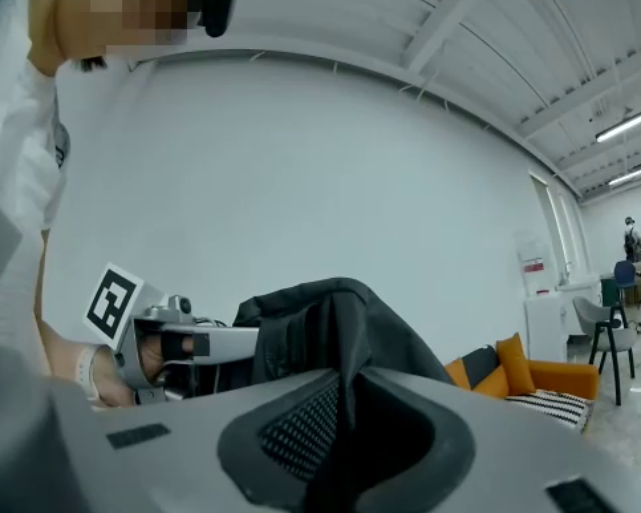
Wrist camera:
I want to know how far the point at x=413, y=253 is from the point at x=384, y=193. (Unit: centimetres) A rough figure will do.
35 centimetres
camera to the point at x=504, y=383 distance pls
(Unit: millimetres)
674 millimetres
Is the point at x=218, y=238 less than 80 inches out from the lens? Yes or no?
yes
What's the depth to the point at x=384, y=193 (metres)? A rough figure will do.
1.00 metres
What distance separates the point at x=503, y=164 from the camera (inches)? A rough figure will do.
57 inches
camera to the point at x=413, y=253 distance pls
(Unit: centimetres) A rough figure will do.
96 centimetres
